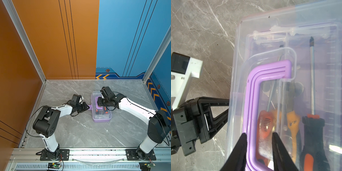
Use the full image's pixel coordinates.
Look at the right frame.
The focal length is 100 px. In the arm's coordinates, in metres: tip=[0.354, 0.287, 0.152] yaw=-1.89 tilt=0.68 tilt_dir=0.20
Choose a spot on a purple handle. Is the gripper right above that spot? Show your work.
Purple handle: at (253, 88)
Where the gripper would land: (280, 112)
Offset right in the image: about -0.012 m
Offset up in the image: about 0.046 m
Image right, in the arm's axes = (cos(yaw), sin(yaw)) = (cos(-1.89), sin(-1.89)) = (-0.314, -0.949)
Image up, in the arm's axes = (-sin(yaw), cos(yaw)) = (0.949, -0.314)
Move = offset right * image right + offset up * image up = -0.012 * (-0.314, -0.949) + 0.046 * (0.949, -0.314) = (0.047, -0.003) m
New position = tip + move = (0.354, 0.287) + (0.047, -0.003) = (0.401, 0.284) m
Distance to move = sqrt(0.047^2 + (-0.003)^2) = 0.047 m
Lined up (within 0.02 m)? 0.047 >= 0.02, so no
